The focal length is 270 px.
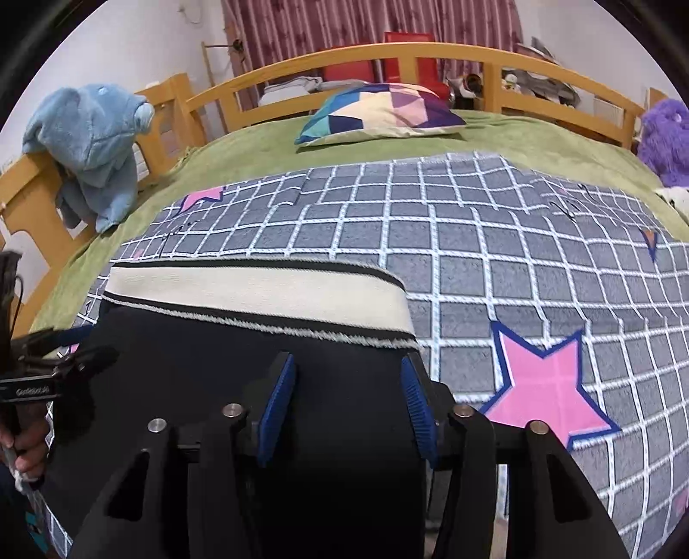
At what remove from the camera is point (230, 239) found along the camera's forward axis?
28.1cm

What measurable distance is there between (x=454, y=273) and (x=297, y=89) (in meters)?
1.829

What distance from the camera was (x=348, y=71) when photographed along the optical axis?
1410 mm

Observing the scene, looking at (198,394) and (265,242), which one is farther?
(265,242)

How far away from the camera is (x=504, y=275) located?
0.188 metres

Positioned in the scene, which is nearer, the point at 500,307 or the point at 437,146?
the point at 500,307

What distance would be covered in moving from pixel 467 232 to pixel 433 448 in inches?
8.22

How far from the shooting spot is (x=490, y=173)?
0.974ft

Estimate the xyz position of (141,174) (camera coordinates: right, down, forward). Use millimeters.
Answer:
(-738, -419, 657)

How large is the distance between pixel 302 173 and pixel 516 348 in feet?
1.212

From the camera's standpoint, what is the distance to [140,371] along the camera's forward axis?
0.459ft

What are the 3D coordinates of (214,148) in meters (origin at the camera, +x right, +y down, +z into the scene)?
(-0.475, -0.507, 0.745)

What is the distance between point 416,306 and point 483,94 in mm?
870

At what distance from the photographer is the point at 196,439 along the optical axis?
6.6cm

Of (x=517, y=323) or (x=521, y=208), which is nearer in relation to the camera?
(x=517, y=323)

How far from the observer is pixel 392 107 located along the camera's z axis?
1.519 feet

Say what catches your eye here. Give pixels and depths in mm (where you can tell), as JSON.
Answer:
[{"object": "blue plush toy", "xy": [94, 142]}, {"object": "waistband", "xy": [258, 293]}, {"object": "pillow", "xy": [379, 112], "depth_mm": 464}]

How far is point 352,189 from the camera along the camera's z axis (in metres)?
0.320
